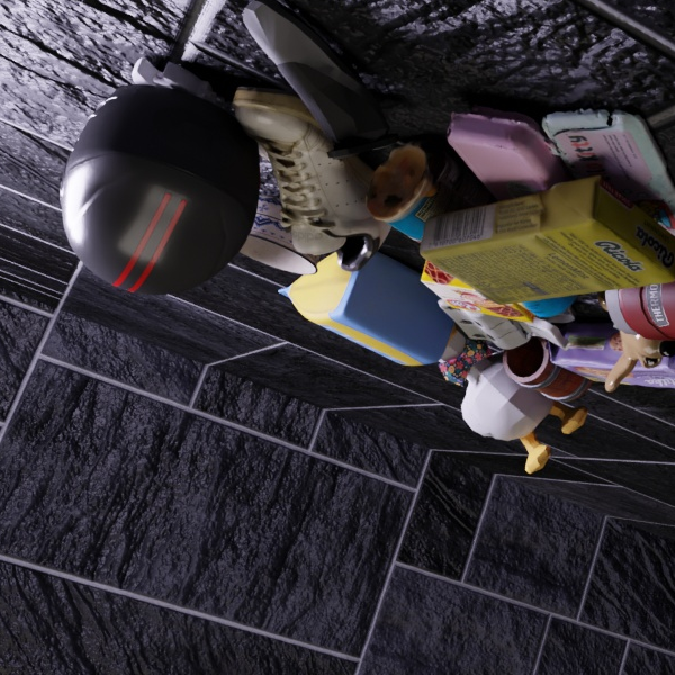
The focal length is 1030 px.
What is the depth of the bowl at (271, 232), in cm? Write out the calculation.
Edges: (244, 243), (315, 270)
True size across the view: about 8.8 cm
Apparent size = sqrt((315 - 244)^2 + (270 - 243)^2) = 76 px
Depth = focal length * true size / apparent size = 1030 * 8.8 / 76 = 119.3 cm
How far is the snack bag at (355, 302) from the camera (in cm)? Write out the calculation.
Edges: (295, 280), (445, 353)
True size across the view: about 21.3 cm
Apparent size = sqrt((445 - 295)^2 + (353 - 280)^2) = 167 px
Depth = focal length * true size / apparent size = 1030 * 21.3 / 167 = 131.4 cm
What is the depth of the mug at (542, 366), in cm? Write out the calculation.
Edges: (516, 347), (571, 401)
True size across the view: about 9.9 cm
Apparent size = sqrt((571 - 516)^2 + (401 - 347)^2) = 77 px
Depth = focal length * true size / apparent size = 1030 * 9.9 / 77 = 132.4 cm
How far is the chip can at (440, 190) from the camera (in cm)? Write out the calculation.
Edges: (373, 176), (575, 299)
True size across the view: about 21.4 cm
Apparent size = sqrt((575 - 373)^2 + (299 - 176)^2) = 237 px
Depth = focal length * true size / apparent size = 1030 * 21.4 / 237 = 93.0 cm
